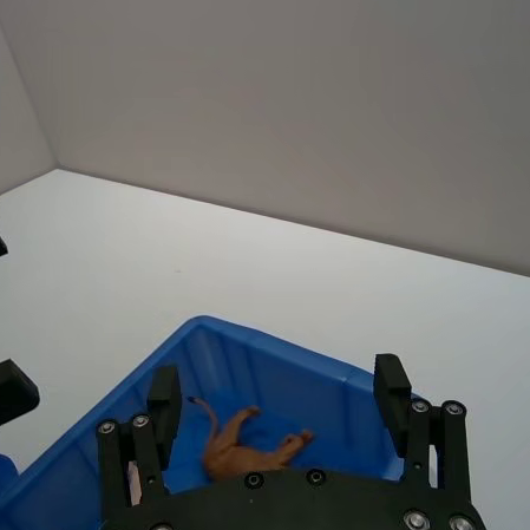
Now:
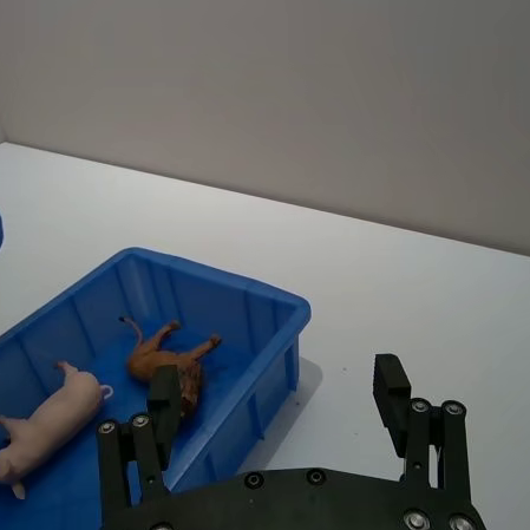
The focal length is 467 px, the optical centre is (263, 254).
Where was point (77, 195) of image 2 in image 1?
[132, 230]
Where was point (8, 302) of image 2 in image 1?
[64, 364]
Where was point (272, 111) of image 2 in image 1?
[349, 139]
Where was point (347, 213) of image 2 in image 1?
[438, 253]
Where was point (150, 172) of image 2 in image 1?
[208, 203]
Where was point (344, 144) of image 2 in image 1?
[437, 176]
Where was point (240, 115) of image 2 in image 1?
[311, 142]
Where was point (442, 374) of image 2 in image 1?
out of view
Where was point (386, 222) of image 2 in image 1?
[487, 265]
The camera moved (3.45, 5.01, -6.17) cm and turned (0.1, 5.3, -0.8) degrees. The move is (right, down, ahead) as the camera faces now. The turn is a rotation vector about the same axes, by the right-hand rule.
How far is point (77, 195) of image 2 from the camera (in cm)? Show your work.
Same point in image 1: (132, 230)
Lens distortion: small
With the camera's turn undone = (132, 230) rotated by (-0.1, -5.3, 0.8) degrees = (84, 228)
Parallax in y = 228 − 195 = 33 px
Pixels from centre = 228 − 254 = -26 px
Depth = (focal length × move down − pixels from centre × move ahead) / parallax = (467 × 5.01 − (-26) × (-6.17)) / 33 = (2339.67 − 160.42) / 33 = 2179.25 / 33 = 66.0 cm
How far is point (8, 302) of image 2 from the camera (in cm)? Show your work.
Same point in image 1: (64, 364)
Lens distortion: small
With the camera's turn undone = (64, 364) rotated by (-0.1, -5.3, 0.8) degrees = (9, 367)
Parallax in y = 367 − 302 = 65 px
Pixels from centre = 367 − 254 = 113 px
Depth = (focal length × move down − pixels from centre × move ahead) / parallax = (467 × 5.01 − 113 × (-6.17)) / 65 = (2339.67 − (-697.21)) / 65 = 3036.88 / 65 = 46.7 cm
